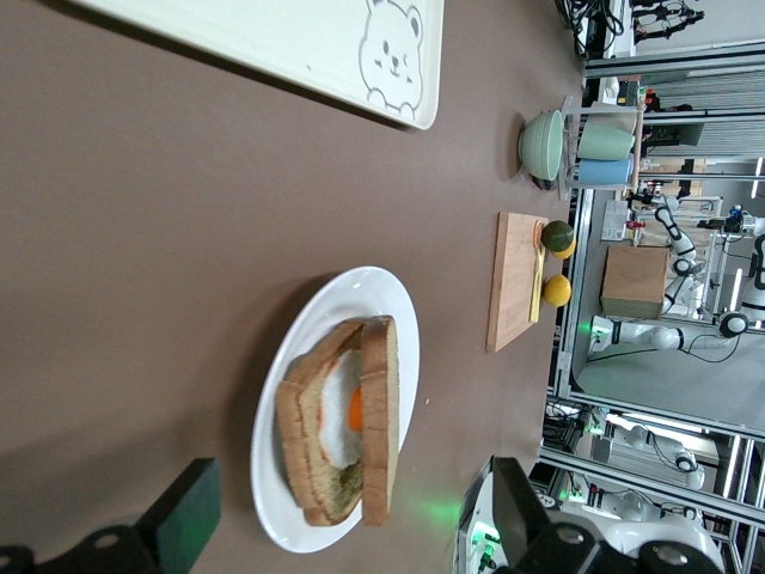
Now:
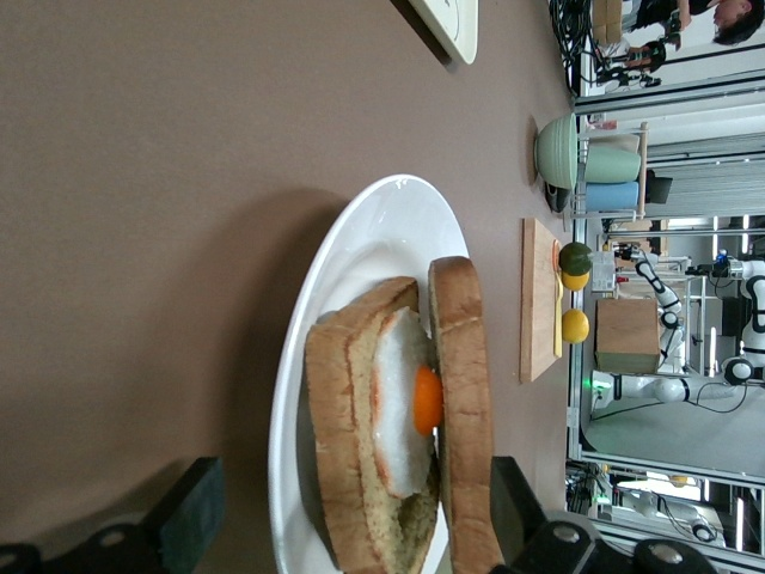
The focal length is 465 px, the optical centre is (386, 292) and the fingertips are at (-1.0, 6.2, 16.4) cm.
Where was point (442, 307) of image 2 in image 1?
[363, 364]
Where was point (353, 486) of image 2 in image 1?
[304, 467]
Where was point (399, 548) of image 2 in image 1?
[338, 496]
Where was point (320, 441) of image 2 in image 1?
[285, 442]
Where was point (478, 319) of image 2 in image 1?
[383, 373]
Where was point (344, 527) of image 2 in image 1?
[300, 487]
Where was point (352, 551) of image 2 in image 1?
[305, 499]
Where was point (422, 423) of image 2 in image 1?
[354, 425]
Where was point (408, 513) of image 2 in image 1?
[348, 474]
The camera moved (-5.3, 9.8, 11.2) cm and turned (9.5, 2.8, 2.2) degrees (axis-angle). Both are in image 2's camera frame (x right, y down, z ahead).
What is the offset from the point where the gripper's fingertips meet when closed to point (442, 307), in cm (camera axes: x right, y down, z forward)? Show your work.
Match in image 1: (363, 364)
Lens distortion: small
Without the rotation = (363, 364) rotated by (-9.5, -2.8, -2.2) degrees = (343, 448)
Disparity in y = 448 − 307 = 141 px
Pixels from centre = 448 − 292 = 156 px
Depth = (focal length × move down − pixels from centre × move ahead) / disparity = (465 × 9.8 − 156 × 11.2) / 141 = (4557 − 1747.2) / 141 = 2809.8 / 141 = 19.9 cm
Right of the camera = (x − centre x) × depth / focal length = (442 − 386) × 19.9 / 465 = 2.4 cm
Down from the camera = (y − centre y) × depth / focal length = (307 − 292) × 19.9 / 465 = 0.6 cm
Offset = (right, down, depth) − fingertips = (2.4, 0.6, 19.9) − (-1.0, 6.2, 16.4) = (3.4, -5.6, 3.5) cm
Between the fingers? no
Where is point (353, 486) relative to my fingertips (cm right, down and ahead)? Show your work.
Match in image 1: (304, 467)
Lens distortion: small
Without the rotation = (304, 467) rotated by (-9.5, -2.8, -2.2) degrees = (281, 568)
Disparity in y = 568 − 486 = 82 px
Pixels from centre = 568 − 292 = 276 px
Depth = (focal length × move down − pixels from centre × move ahead) / disparity = (465 × 9.8 − 276 × 11.2) / 82 = (4557 − 3091.2) / 82 = 1465.8 / 82 = 17.9 cm
Right of the camera = (x − centre x) × depth / focal length = (353 − 386) × 17.9 / 465 = -1.3 cm
Down from the camera = (y − centre y) × depth / focal length = (486 − 292) × 17.9 / 465 = 7.5 cm
Offset = (right, down, depth) − fingertips = (-1.3, 7.5, 17.9) − (-1.0, 6.2, 16.4) = (-0.3, 1.3, 1.5) cm
Between the fingers? maybe
